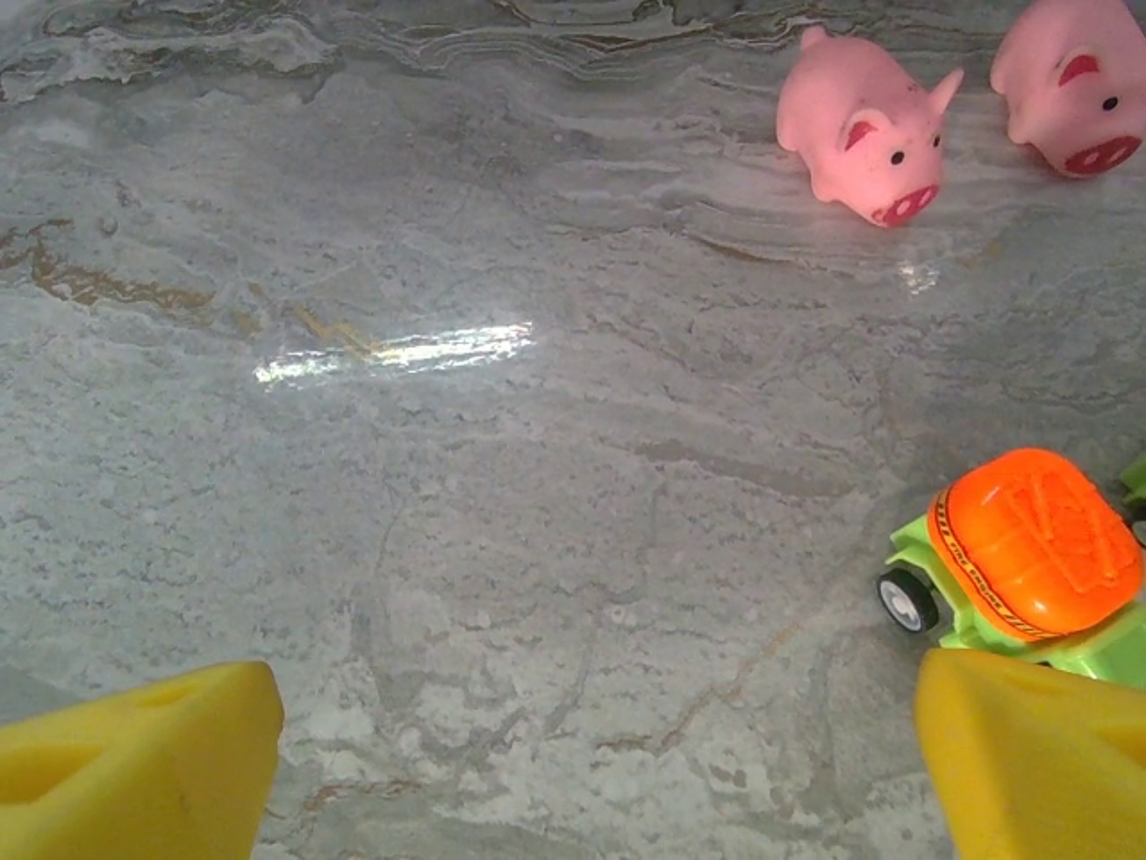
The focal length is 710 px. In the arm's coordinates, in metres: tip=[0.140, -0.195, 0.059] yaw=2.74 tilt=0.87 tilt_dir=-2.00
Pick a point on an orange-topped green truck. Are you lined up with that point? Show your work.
Orange-topped green truck: pixel (1021, 547)
Spot straight below the gripper: (585, 711)
Gap right in the image ≈ 0.069 m
Gap up in the image ≈ 0.023 m
Image right, in the arm's axes = (cos(yaw), sin(yaw)) = (cos(2.74), sin(2.74)) = (-0.920, 0.391)
Image up, in the arm's axes = (-sin(yaw), cos(yaw)) = (-0.391, -0.920)
Move = gap right * image right + gap up * image up = 0.069 * (-0.920, 0.391) + 0.023 * (-0.391, -0.920) = (-0.072, 0.006) m
New position = tip + move = (0.140, -0.195) + (-0.072, 0.006) = (0.068, -0.189) m
Length of the move = sqrt((-0.072)^2 + 0.006^2) = 0.072 m
Lined up (within 0.02 m)? 0.072 >= 0.02, so no
